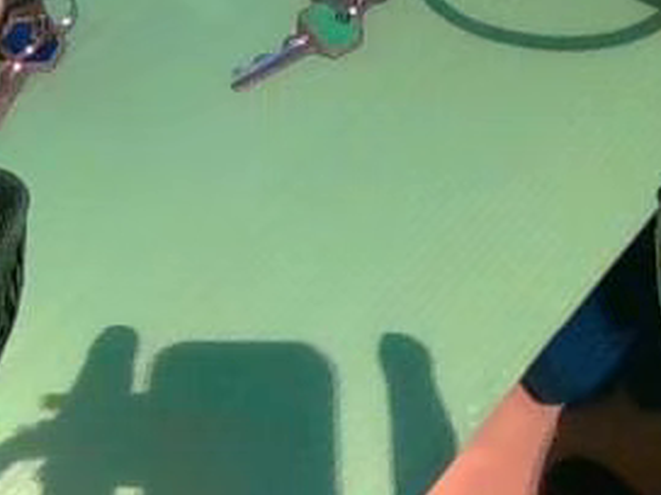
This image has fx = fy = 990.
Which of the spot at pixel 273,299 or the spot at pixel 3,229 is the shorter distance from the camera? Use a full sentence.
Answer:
Comparing the spot at pixel 273,299 with the spot at pixel 3,229, the nearer to the camera is the spot at pixel 3,229.
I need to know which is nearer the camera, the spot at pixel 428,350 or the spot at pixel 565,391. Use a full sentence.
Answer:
Comparing the spot at pixel 428,350 with the spot at pixel 565,391, the nearer to the camera is the spot at pixel 428,350.
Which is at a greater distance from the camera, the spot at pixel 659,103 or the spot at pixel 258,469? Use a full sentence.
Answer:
Of the spot at pixel 659,103 and the spot at pixel 258,469, the camera is farther from the spot at pixel 659,103.
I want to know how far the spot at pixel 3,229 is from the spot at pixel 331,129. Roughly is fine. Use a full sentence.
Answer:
The spot at pixel 3,229 and the spot at pixel 331,129 are 23 centimeters apart.
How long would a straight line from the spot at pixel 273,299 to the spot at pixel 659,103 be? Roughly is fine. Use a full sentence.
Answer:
The straight-line distance between the spot at pixel 273,299 and the spot at pixel 659,103 is 15 centimeters.
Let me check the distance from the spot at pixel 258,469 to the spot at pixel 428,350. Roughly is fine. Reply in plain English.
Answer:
Straight-line distance, the spot at pixel 258,469 to the spot at pixel 428,350: 6 centimeters.
